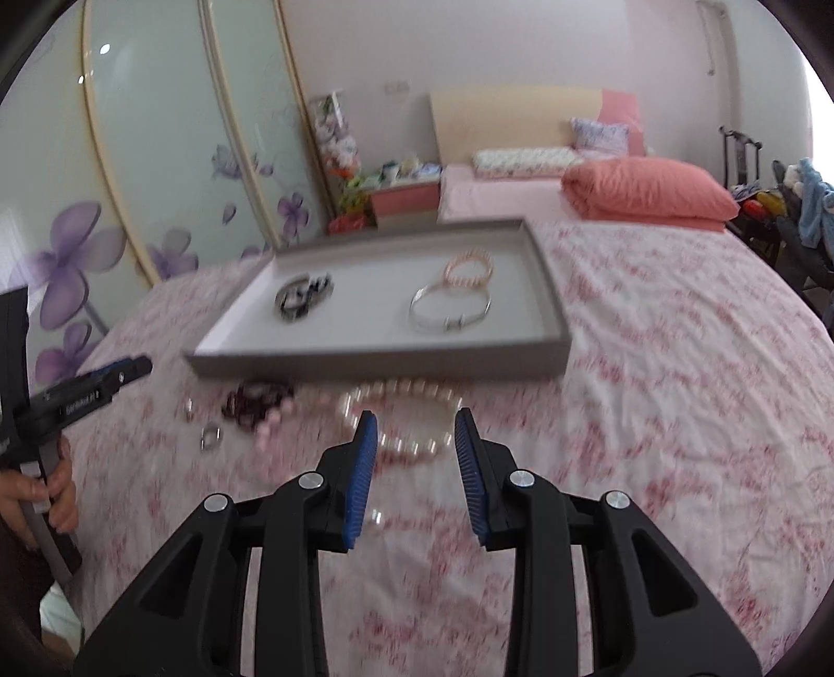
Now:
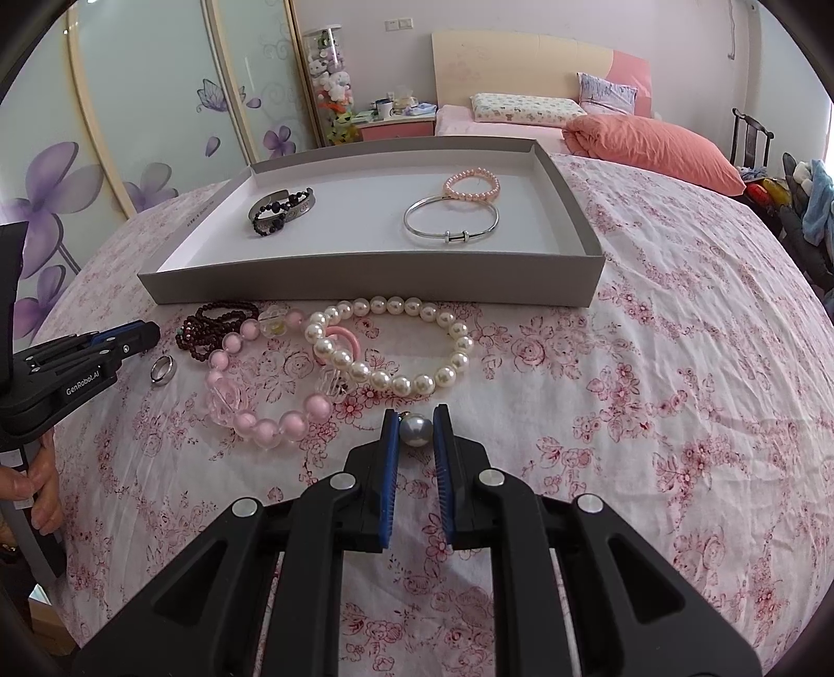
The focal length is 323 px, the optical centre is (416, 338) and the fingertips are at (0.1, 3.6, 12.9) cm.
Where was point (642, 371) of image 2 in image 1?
[609, 425]
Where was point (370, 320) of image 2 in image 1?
[386, 398]
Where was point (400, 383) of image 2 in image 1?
[410, 449]
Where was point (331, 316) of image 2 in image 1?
[355, 397]
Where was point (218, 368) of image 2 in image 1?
[263, 437]
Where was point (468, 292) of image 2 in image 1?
[464, 372]
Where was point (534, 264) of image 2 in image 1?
[515, 347]
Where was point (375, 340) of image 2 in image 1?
[390, 415]
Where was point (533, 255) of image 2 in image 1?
[514, 340]
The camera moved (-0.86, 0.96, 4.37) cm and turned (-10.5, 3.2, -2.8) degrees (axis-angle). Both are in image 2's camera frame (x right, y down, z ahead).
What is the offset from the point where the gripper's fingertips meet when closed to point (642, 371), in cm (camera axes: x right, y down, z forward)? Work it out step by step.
In image 1: (609, 425)
Lens distortion: too large to triangulate
Depth ~ 12.9 cm
Right of the camera ~ 11.1 cm
Down from the camera ~ 1.6 cm
From the fingertips = (right, down, depth) - fingertips = (11.1, 1.6, 12.9) - (0.1, 3.6, 12.9) = (11.0, -2.0, 0.0) cm
Between the fingers? no
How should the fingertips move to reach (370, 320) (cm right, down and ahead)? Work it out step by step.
In image 1: (386, 398)
Lens distortion: too large to triangulate
Depth ~ 16.9 cm
Right of the camera = (x - centre x) * depth / focal length = (370 - 416) * 16.9 / 323 = -2.4 cm
Down from the camera = (y - centre y) * depth / focal length = (320 - 338) * 16.9 / 323 = -0.9 cm
From the fingertips = (right, down, depth) - fingertips = (-2.4, -0.9, 16.9) - (0.1, 3.6, 12.9) = (-2.5, -4.5, 4.0) cm
Between the fingers? no
